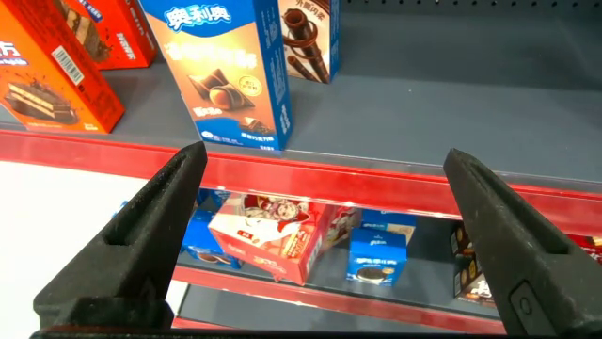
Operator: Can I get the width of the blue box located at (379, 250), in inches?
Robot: Roughly 3.6in.
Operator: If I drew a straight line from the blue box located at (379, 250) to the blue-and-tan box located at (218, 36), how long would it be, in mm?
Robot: Roughly 430mm.
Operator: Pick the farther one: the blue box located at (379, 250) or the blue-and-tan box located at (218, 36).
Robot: The blue box.
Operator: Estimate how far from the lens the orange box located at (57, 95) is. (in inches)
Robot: Roughly 11.1in.
